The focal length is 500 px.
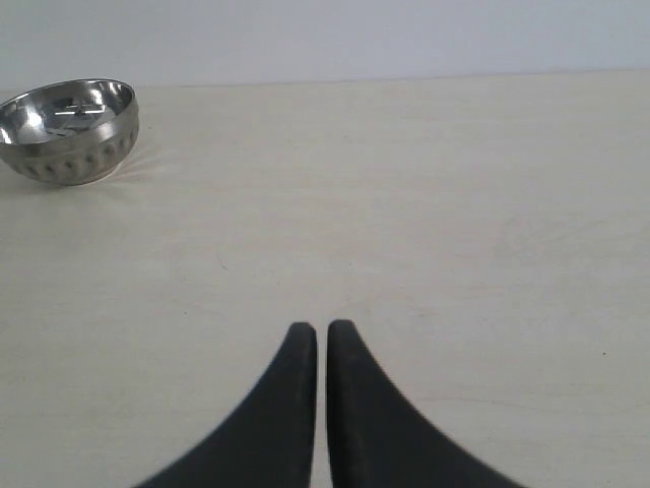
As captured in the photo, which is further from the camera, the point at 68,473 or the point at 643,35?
the point at 643,35

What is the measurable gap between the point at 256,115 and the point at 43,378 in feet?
1.204

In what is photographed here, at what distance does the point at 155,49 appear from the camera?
0.640 meters

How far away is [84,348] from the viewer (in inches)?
12.93

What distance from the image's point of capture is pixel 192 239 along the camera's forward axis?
0.410 m

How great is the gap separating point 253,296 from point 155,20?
42.7cm

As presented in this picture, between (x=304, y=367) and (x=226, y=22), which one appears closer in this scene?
(x=304, y=367)

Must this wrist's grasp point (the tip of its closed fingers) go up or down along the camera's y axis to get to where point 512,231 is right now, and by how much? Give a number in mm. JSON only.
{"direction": "up", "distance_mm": 26}

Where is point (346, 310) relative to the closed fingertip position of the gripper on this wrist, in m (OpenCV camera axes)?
(0.016, 0.027, 0.219)

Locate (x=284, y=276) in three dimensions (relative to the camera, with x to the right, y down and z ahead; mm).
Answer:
(-29, 38, 369)

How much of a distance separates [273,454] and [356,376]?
1.07 inches

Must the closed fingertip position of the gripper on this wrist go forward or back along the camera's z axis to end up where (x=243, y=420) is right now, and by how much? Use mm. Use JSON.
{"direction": "back", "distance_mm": 45}

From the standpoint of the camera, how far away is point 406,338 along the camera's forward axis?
31.9cm

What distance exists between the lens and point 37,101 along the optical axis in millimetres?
495

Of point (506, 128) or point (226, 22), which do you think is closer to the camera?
point (506, 128)

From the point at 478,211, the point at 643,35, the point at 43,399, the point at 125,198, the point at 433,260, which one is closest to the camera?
the point at 43,399

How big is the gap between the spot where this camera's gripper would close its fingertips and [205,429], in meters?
0.189

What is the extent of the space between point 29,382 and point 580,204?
421mm

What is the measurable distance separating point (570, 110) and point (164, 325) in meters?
0.471

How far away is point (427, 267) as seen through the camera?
0.368m

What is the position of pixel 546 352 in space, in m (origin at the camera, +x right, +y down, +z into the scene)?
(0.135, 0.077, 0.305)

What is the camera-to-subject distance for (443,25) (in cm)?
60.2

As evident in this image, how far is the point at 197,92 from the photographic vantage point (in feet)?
2.137

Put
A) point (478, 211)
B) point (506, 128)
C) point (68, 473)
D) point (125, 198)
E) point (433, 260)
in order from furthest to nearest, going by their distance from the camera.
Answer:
point (506, 128), point (125, 198), point (478, 211), point (433, 260), point (68, 473)

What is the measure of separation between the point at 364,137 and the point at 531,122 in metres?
0.178

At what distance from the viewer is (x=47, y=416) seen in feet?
0.952

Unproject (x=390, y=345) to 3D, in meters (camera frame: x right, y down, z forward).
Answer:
(0.042, 0.076, 0.315)
